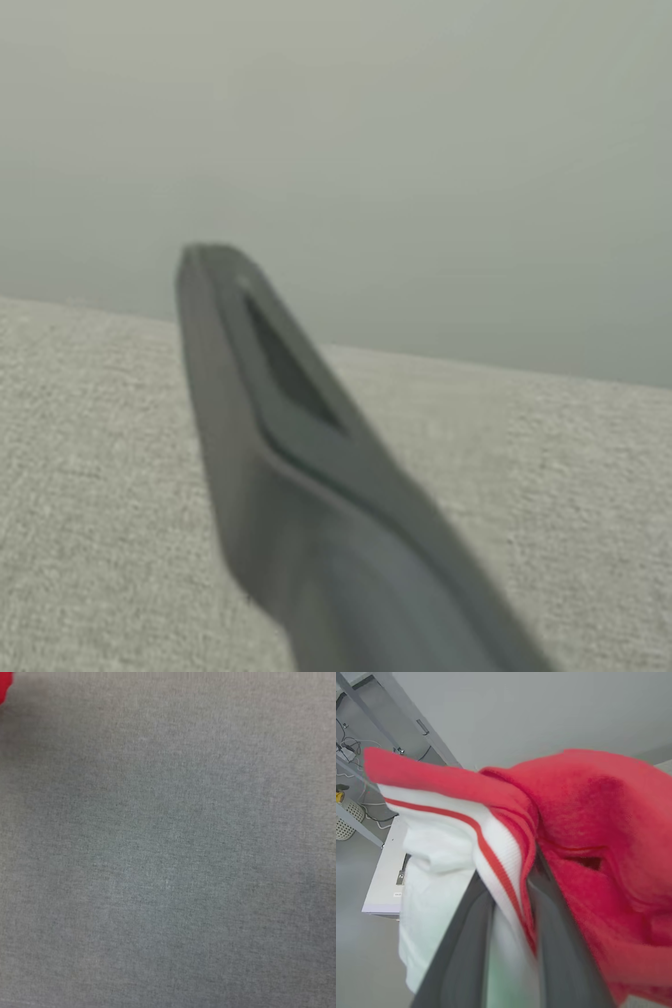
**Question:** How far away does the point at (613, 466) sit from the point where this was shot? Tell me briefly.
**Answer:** Around 353 millimetres.

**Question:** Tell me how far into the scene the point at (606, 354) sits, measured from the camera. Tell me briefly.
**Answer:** Depth: 610 millimetres.

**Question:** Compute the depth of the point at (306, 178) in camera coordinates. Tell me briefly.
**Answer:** Its depth is about 572 millimetres.

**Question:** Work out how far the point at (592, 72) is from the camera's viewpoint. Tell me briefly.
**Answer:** The depth is 535 millimetres.

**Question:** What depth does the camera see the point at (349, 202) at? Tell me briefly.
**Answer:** That's 577 millimetres.

